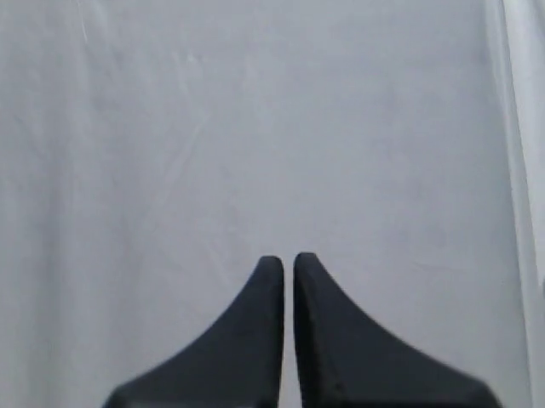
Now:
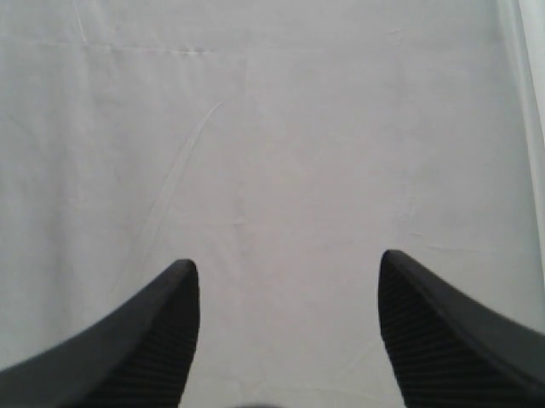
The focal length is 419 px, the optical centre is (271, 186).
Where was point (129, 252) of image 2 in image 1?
[122, 255]
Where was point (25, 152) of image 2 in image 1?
[24, 153]
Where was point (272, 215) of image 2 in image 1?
[264, 225]
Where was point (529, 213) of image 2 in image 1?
[512, 234]
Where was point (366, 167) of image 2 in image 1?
[357, 182]
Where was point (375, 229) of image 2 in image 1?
[364, 242]
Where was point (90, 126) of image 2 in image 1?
[90, 130]
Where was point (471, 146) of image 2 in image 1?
[459, 166]
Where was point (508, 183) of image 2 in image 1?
[493, 203]
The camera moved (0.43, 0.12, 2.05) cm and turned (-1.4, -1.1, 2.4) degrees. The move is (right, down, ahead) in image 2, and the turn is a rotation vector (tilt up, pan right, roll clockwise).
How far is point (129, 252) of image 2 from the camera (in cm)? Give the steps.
In image 1: (122, 255)
Lens distortion: small
With the camera's turn undone = (122, 255) rotated by (1.4, 1.1, -2.4) degrees = (134, 250)
Disparity in x = 134 - 129 = 5 px, too small to triangulate
Depth ≈ 79.2 cm
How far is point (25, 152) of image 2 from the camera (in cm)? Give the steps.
In image 1: (24, 153)
Lens distortion: small
With the camera's turn undone = (24, 153) rotated by (1.4, 1.1, -2.4) degrees = (33, 153)
Disparity in x = 33 - 25 = 8 px, too small to triangulate
Depth ≈ 84.8 cm
